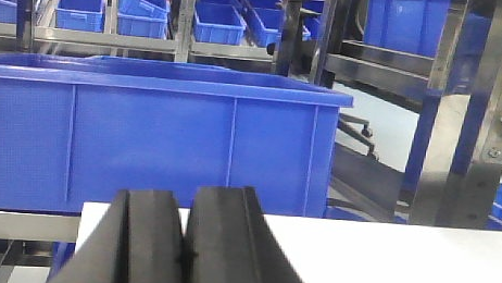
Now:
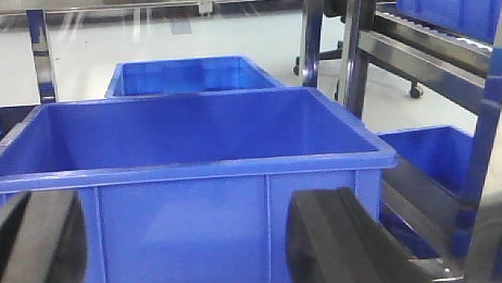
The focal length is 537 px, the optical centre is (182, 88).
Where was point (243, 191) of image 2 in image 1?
[212, 112]
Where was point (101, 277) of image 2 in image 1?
[64, 180]
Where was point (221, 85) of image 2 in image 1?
hidden
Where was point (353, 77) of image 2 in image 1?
hidden
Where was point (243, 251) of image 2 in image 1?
[204, 174]
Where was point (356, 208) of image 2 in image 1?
on the gripper
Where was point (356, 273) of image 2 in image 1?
on the gripper
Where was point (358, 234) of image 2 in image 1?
on the gripper
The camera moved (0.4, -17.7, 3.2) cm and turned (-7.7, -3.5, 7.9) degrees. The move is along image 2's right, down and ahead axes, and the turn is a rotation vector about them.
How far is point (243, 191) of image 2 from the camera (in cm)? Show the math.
Match in image 1: (212, 112)
Lens distortion: small
With the camera's turn undone = (212, 112) rotated by (7.7, 3.5, -7.9) degrees = (243, 33)
Disparity in y = 33 - 191 = -158 px
Pixels from centre = 33 - 88 = -55 px
Depth = (focal length · move down - pixels from centre · move ahead) / disparity = (537 · (-17.7) - (-55) · 3.2) / (-158) = (-9504.9 - (-176)) / (-158) = -9328.9 / (-158) = 59.0 cm
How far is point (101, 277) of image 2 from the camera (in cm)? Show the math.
Match in image 1: (64, 180)
Lens distortion: small
With the camera's turn undone = (64, 180) rotated by (7.7, 3.5, -7.9) degrees = (108, 119)
Disparity in y = 119 - 277 = -158 px
Pixels from centre = 119 - 88 = 31 px
Depth = (focal length · move down - pixels from centre · move ahead) / disparity = (537 · (-17.7) - 31 · 3.2) / (-158) = (-9504.9 - 99.2) / (-158) = -9604.1 / (-158) = 60.8 cm
